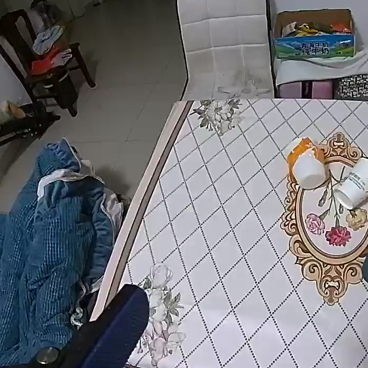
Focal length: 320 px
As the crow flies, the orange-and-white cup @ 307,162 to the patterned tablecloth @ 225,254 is 24.7 centimeters.
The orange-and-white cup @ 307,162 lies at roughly 60.6 centimeters from the camera.
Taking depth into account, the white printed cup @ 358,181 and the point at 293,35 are 95.7 centimeters apart.
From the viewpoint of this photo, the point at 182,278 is 61.2 centimeters away.
